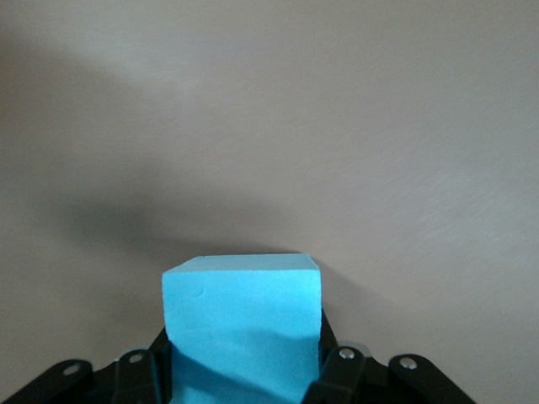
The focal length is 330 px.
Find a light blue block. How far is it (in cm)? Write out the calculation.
Position in the image: (244, 313)
Endpoints: (166, 329), (320, 329)
Size in pixels = 320 - 166 = 154 px
True size ≈ 5.7 cm
Depth = focal length × true size / size in pixels = 330 × 5.7 / 154 = 12.2 cm
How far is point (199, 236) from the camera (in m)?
0.194
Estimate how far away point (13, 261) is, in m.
0.207
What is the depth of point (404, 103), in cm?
18.4
